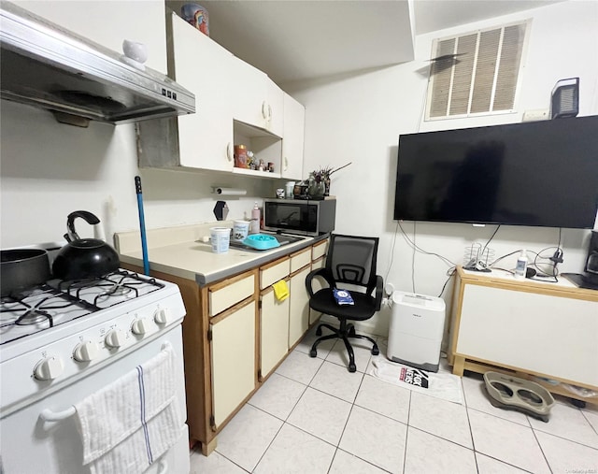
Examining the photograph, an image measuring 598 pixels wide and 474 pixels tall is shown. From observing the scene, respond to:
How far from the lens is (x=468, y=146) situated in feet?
6.05

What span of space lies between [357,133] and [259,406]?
228 cm

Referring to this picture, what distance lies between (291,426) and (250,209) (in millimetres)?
1691

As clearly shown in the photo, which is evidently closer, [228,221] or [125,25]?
[125,25]

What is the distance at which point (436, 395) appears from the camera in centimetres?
167

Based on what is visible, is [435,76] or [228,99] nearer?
[228,99]

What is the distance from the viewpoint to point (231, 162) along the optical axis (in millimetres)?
1585

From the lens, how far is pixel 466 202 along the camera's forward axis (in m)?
1.89

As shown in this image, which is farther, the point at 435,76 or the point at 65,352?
the point at 435,76

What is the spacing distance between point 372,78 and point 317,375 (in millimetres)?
2483

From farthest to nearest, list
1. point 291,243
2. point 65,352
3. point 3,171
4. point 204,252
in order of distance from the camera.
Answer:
point 291,243 → point 204,252 → point 3,171 → point 65,352

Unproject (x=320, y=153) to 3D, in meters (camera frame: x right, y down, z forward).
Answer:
(0.22, -0.82, 2.47)

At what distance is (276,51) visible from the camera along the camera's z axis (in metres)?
1.91

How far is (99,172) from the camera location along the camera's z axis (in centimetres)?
126

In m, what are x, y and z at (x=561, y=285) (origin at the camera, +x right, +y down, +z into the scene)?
(1.66, 0.31, 1.59)

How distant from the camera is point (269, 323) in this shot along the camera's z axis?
1.59m

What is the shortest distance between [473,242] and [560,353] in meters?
0.85

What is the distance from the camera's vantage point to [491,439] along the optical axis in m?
1.37

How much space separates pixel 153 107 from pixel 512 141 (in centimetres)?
219

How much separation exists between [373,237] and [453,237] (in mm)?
637

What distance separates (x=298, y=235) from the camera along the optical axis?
2143 millimetres

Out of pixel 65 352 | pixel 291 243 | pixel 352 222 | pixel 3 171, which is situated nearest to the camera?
pixel 65 352

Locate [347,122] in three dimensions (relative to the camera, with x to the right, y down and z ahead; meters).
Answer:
(0.45, -1.06, 2.33)
